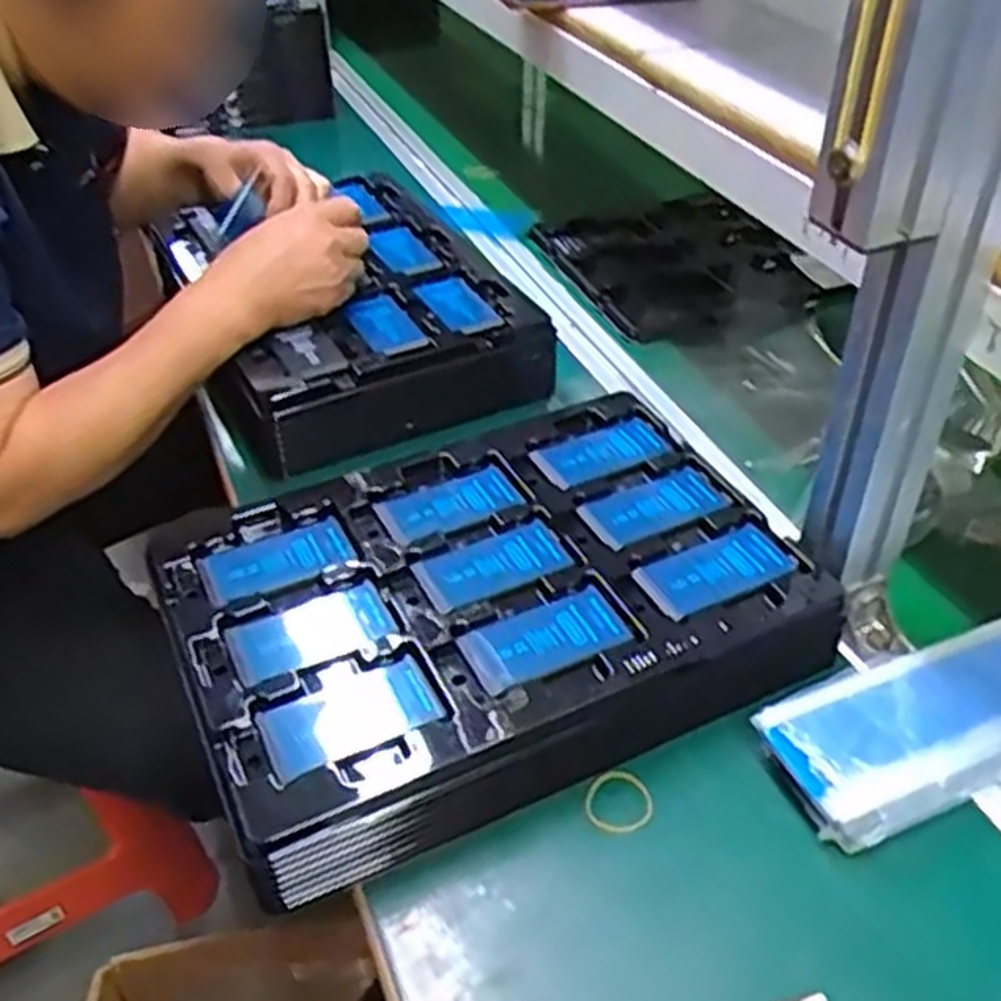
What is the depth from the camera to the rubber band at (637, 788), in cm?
50.8
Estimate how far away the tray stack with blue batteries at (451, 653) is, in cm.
58.1
